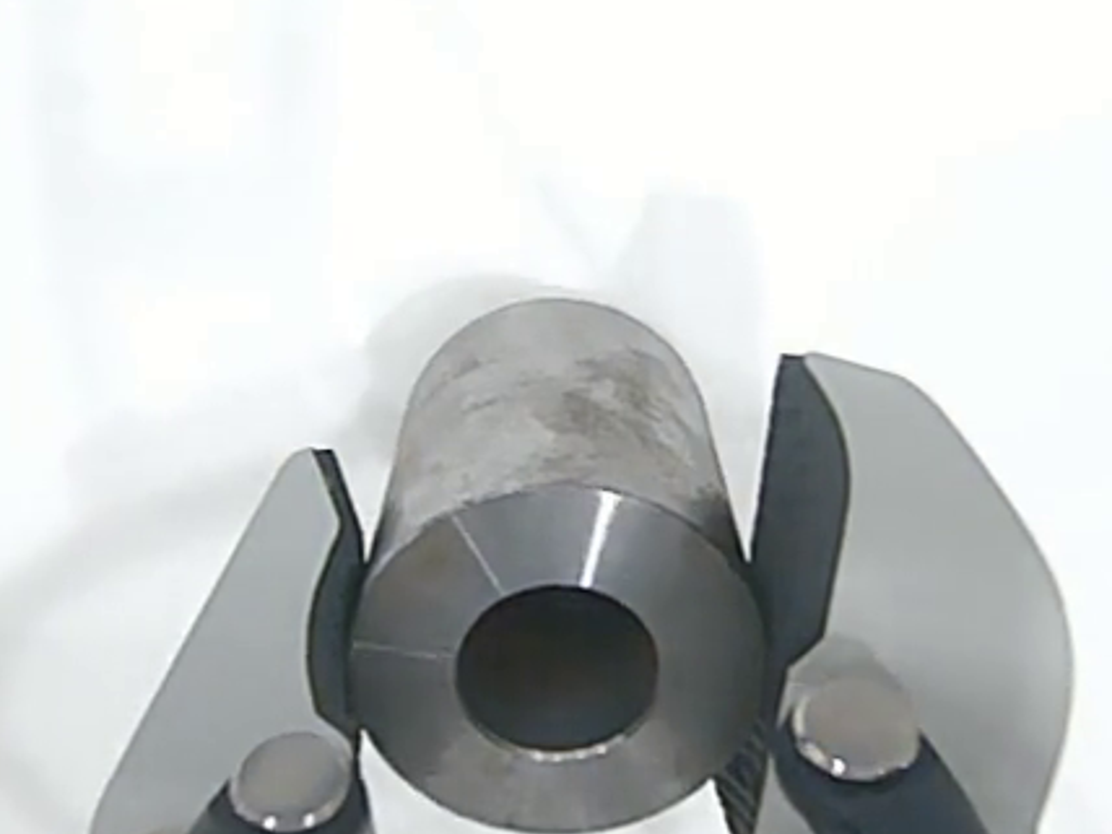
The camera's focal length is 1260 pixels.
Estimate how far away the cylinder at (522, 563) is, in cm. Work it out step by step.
Actual size ≈ 3.0 cm
Endpoints: (369, 553), (747, 580)
Apparent size = √((747 - 369)² + (580 - 553)²) = 379 px
Distance from the camera = focal length · actual size / apparent size = 1260 · 3.0 / 379 = 10.0 cm
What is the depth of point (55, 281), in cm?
14.6
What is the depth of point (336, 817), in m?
0.09
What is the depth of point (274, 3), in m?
0.14
